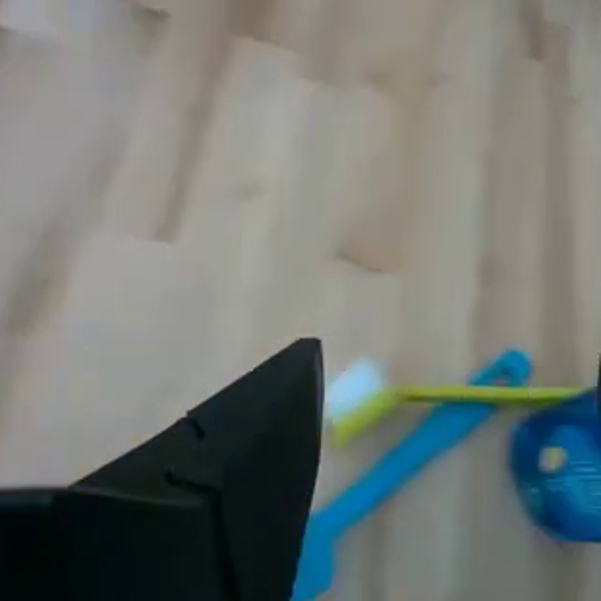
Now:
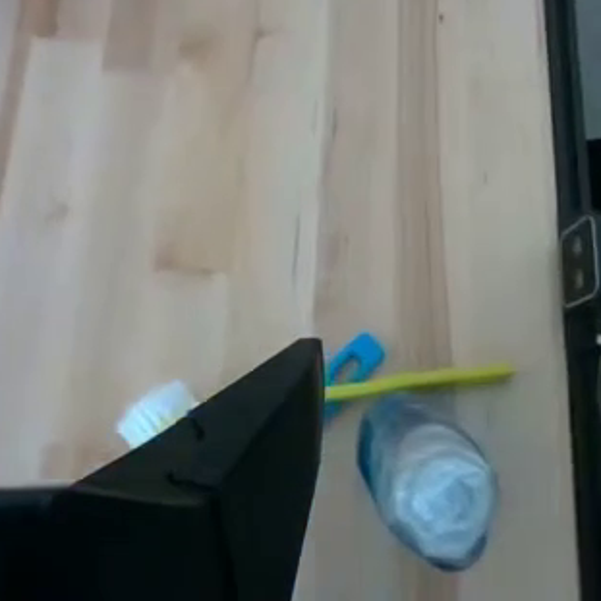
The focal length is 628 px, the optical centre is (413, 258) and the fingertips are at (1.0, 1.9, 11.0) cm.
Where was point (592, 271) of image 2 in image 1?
out of view
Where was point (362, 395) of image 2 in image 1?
[512, 400]
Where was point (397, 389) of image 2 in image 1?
[542, 398]
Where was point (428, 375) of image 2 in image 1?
[567, 391]
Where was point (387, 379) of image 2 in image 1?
[534, 389]
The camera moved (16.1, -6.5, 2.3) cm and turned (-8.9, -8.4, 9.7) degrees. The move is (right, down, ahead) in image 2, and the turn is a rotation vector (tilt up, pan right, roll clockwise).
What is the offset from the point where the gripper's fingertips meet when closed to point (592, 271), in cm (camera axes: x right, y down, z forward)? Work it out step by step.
Match in image 1: out of view, so can't triangulate
Depth: about 35.6 cm
Right of the camera = (x - centre x) * depth / focal length = (592 - 413) * 35.6 / 628 = 10.1 cm
Down from the camera = (y - centre y) * depth / focal length = (271 - 258) * 35.6 / 628 = 0.7 cm
Offset = (right, down, depth) - fingertips = (10.1, 0.7, 35.6) - (1.0, 1.9, 11.0) = (9.1, -1.2, 24.6) cm
Is that point where the fingertips would close? no
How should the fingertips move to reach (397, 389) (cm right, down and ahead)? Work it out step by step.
Match in image 1: (542, 398)
Lens distortion: small
With the camera's turn undone = (542, 398) rotated by (8.9, 8.4, -9.7) degrees = (652, 270)
Disparity in x = 652 - 397 = 255 px
Pixels from centre = 652 - 413 = 239 px
Depth = (focal length * move right - pixels from centre * move ahead) / disparity = (628 * 16.1 - 239 * 2.3) / 255 = (10110.8 - 549.7) / 255 = 9561.1 / 255 = 37.5 cm
Right of the camera = (x - centre x) * depth / focal length = (397 - 413) * 37.5 / 628 = -1.0 cm
Down from the camera = (y - centre y) * depth / focal length = (389 - 258) * 37.5 / 628 = 7.8 cm
Offset = (right, down, depth) - fingertips = (-1.0, 7.8, 37.5) - (1.0, 1.9, 11.0) = (-2.0, 5.9, 26.5) cm
Is that point where the fingertips would close? no
